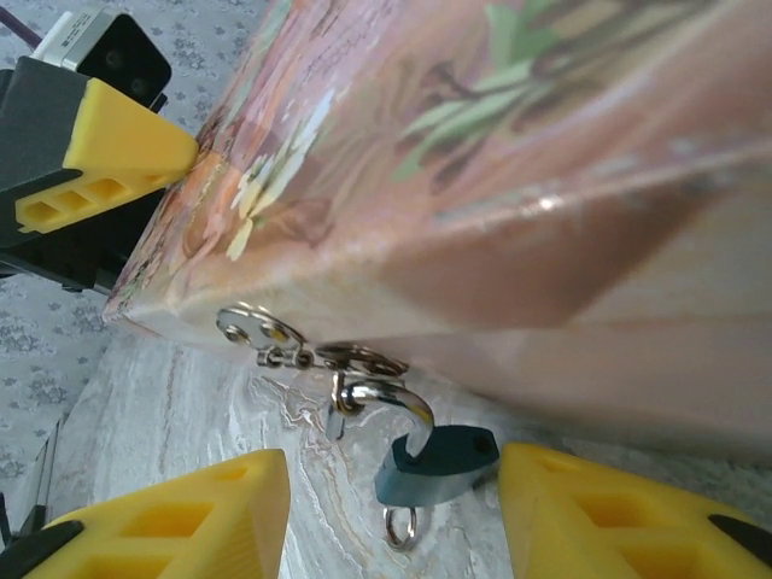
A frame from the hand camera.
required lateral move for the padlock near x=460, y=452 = right
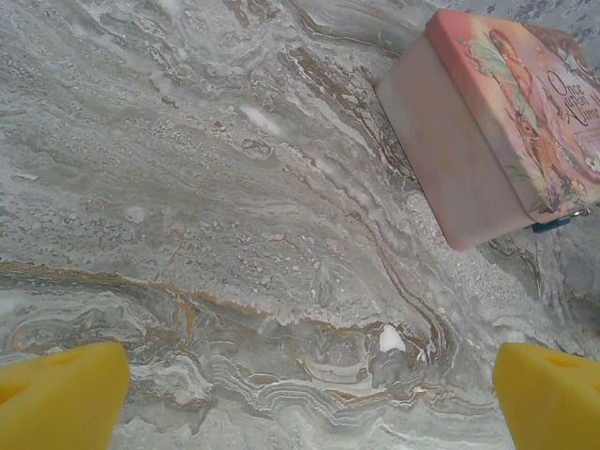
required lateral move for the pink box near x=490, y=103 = right
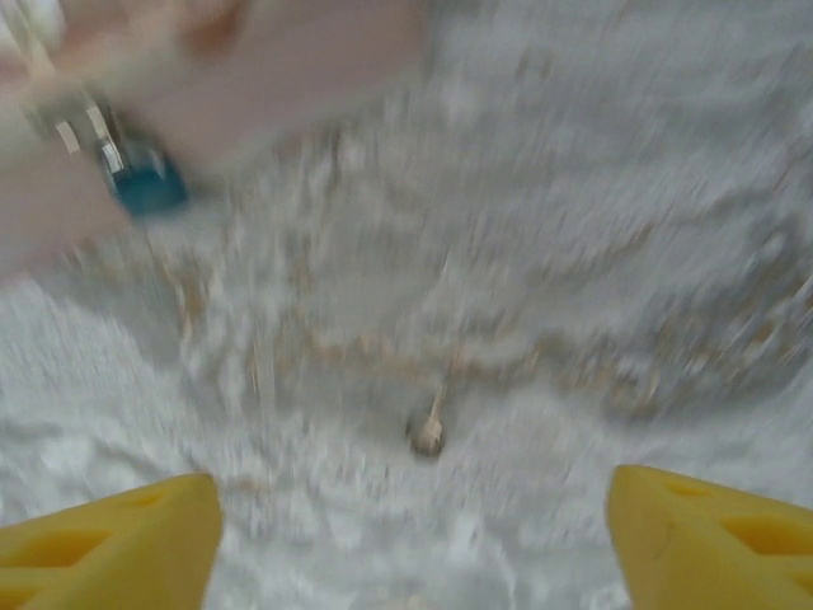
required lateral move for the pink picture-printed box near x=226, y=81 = left
